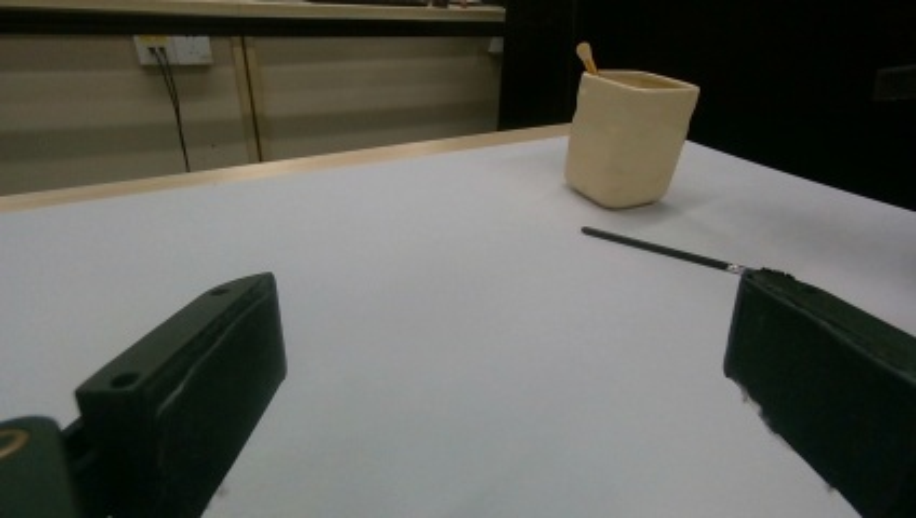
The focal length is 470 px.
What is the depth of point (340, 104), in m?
1.564
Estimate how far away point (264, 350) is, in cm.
8.2
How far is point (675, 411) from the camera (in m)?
0.233
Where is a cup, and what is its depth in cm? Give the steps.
Pixel: (634, 104)
Opposite edges: (572, 125), (679, 152)
Apparent size = sqrt((679 - 572)^2 + (152 - 125)^2) = 110 px
Actual size ≈ 9.8 cm
Depth = focal length * actual size / apparent size = 470 * 9.8 / 110 = 41.9 cm
